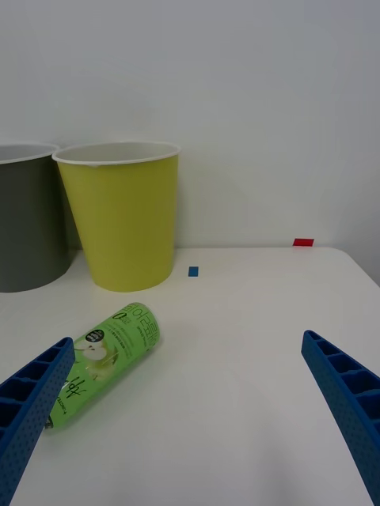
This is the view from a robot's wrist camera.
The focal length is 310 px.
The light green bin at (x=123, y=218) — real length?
27.6 cm
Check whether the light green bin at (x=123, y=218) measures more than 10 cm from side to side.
Yes
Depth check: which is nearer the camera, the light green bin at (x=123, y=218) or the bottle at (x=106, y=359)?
The bottle
